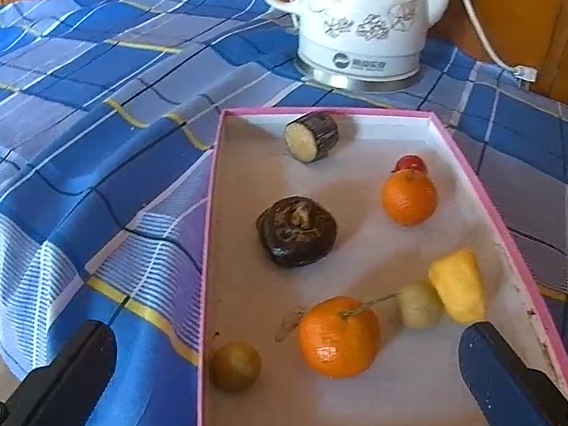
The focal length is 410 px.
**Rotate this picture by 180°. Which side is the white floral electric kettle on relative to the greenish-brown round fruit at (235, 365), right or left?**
left

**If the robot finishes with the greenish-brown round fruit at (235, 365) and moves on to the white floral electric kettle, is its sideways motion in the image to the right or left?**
right

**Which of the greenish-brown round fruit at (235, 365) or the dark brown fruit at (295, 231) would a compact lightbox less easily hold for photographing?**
the dark brown fruit

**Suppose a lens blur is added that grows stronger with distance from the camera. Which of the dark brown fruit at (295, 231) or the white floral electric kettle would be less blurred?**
the dark brown fruit

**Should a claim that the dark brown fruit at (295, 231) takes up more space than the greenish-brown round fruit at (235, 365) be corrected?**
no

